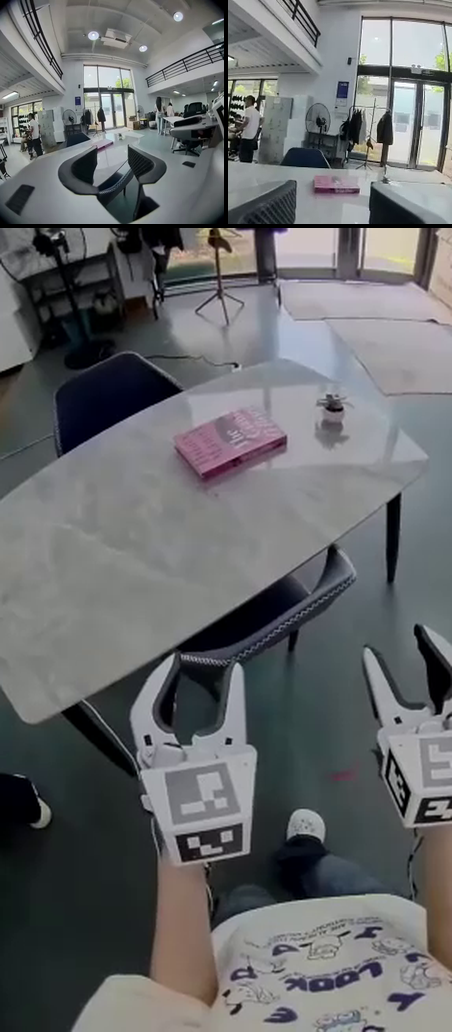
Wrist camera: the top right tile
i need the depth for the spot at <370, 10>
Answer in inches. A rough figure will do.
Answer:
155 in
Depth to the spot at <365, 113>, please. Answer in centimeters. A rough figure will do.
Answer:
383 cm
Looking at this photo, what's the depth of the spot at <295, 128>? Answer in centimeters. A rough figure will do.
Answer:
358 cm
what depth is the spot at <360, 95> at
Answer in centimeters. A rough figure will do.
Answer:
394 cm
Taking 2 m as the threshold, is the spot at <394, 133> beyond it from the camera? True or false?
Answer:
true
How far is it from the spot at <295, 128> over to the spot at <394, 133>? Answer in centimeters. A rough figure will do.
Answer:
262 cm
